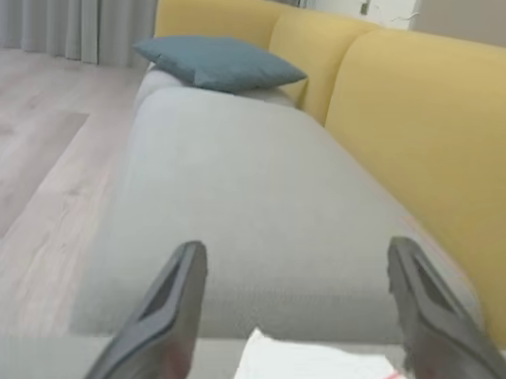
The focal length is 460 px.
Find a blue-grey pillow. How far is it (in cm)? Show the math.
Location: (224, 64)
Edges: (143, 56), (303, 72)
Size in pixels = sqrt((303 - 143)**2 + (72 - 56)**2) = 161 px
True size ~ 58.4 cm
Distance = focal length * true size / size in pixels = 460 * 58.4 / 161 = 166.9 cm
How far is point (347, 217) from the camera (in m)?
0.756
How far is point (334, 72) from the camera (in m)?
1.598
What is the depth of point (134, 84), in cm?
294.1
